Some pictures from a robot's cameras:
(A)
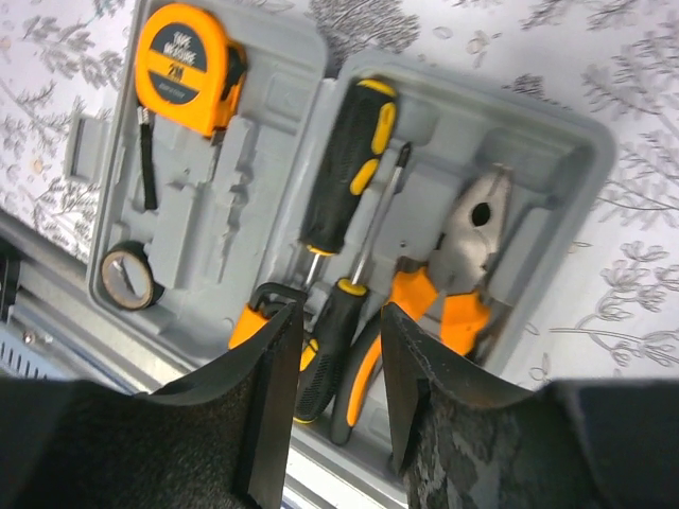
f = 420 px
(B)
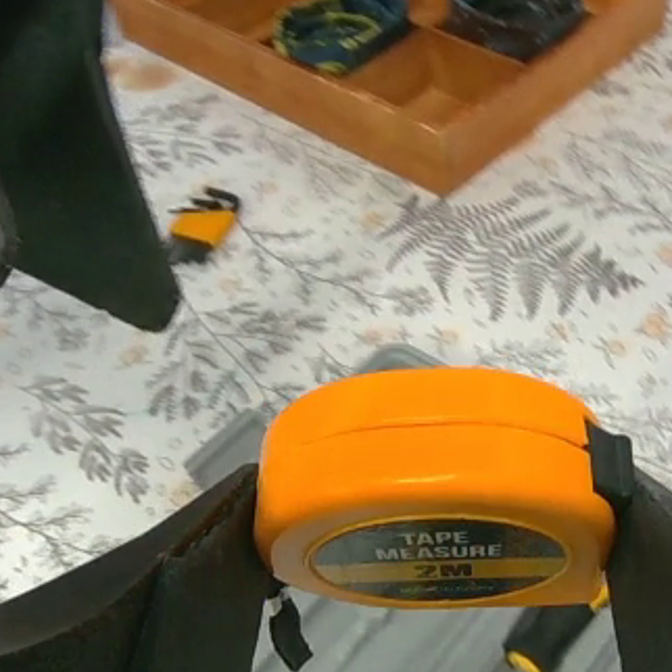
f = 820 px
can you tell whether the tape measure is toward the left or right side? right
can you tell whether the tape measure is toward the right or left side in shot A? left
